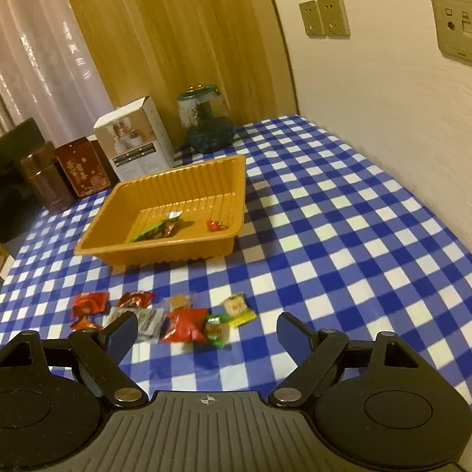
- Find the true width of the green-wrapped snack at 215,328.
[A] 1 inch [B] 2 inches
- [A] 1 inch
- i need the depth for the orange tray at 204,190
[A] 40 inches [B] 20 inches
- [B] 20 inches
- Along the viewing direction, how far away is the red snack packet at 138,298?
[A] 15 inches [B] 8 inches
- [A] 15 inches
- Estimate the camera's range to the green-wrapped snack at 215,328.
[A] 19 inches [B] 12 inches
- [B] 12 inches
